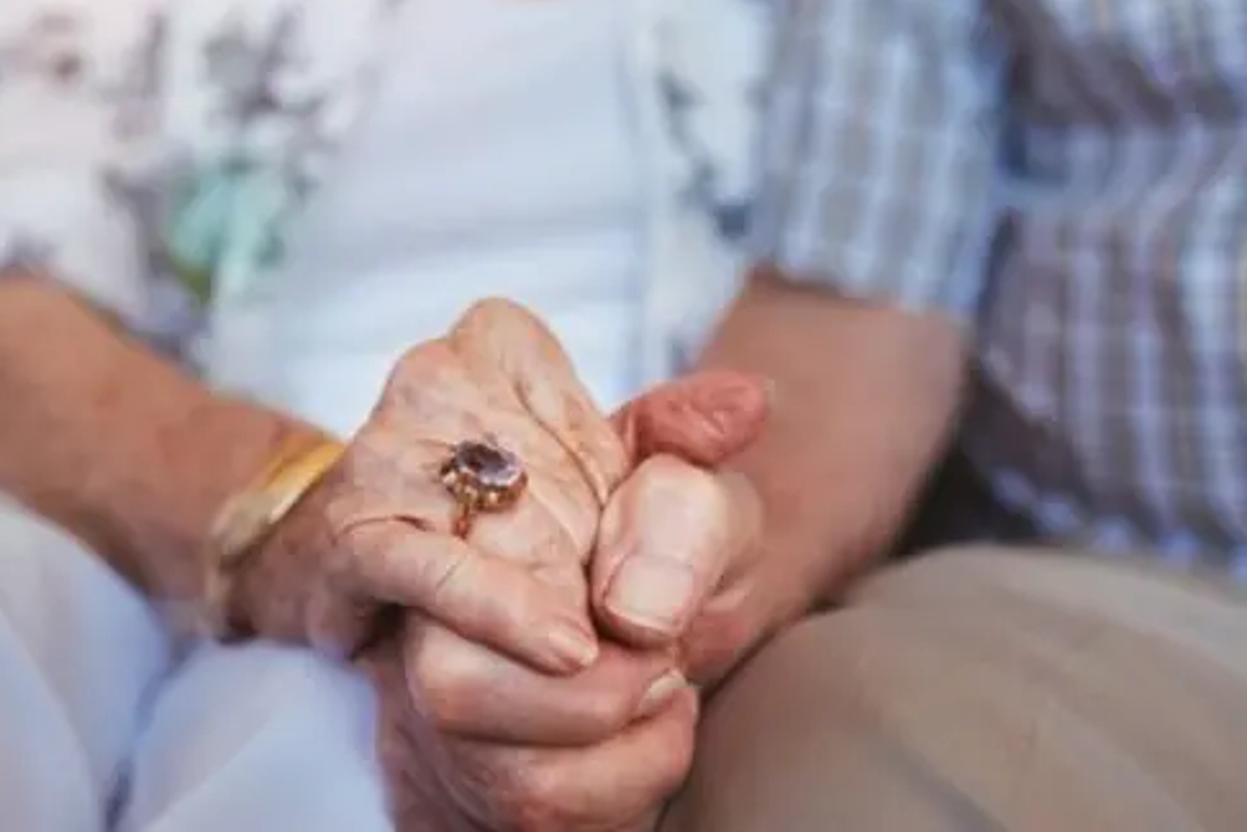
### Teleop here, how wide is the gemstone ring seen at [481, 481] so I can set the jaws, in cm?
2.1

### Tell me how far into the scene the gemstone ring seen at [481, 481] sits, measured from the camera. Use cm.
100.1

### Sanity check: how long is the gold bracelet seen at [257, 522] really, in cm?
6.5

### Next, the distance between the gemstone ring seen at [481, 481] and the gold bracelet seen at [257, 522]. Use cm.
10.9

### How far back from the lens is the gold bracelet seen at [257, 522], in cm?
108.7

